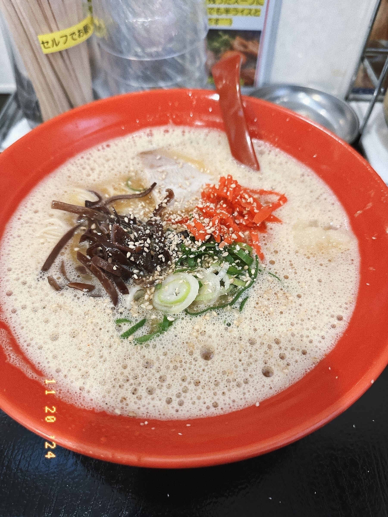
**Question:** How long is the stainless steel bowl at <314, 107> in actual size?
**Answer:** 0.096 meters

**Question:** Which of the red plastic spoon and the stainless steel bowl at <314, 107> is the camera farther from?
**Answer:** the stainless steel bowl

